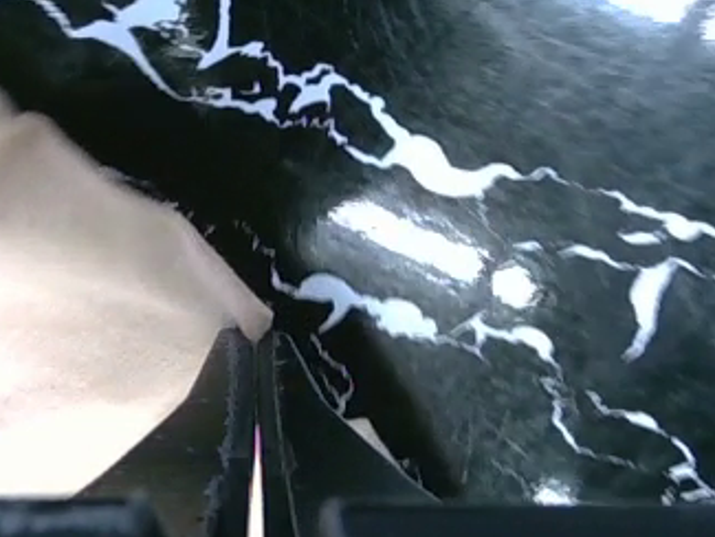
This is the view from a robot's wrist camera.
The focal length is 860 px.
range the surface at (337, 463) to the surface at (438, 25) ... 0.079 m
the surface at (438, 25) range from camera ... 0.140 m
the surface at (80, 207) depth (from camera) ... 0.152 m
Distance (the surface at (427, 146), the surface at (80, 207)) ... 0.063 m
